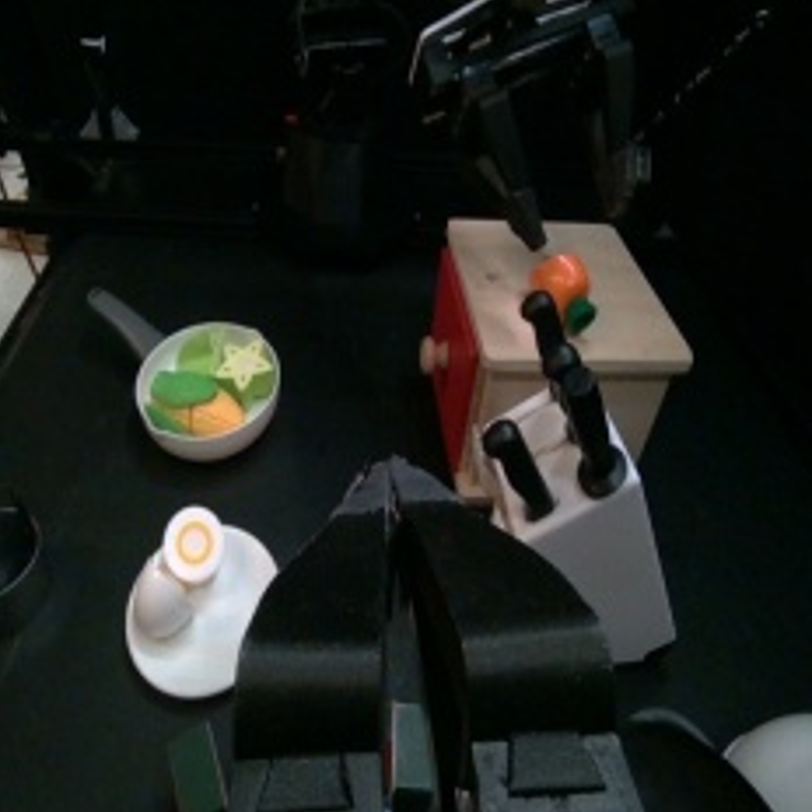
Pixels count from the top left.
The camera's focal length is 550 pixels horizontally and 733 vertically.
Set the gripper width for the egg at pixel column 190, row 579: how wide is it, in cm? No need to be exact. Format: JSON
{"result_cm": 4}
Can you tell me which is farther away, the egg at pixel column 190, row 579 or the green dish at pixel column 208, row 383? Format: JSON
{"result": "green dish"}
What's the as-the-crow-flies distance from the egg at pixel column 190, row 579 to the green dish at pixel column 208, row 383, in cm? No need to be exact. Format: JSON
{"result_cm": 18}
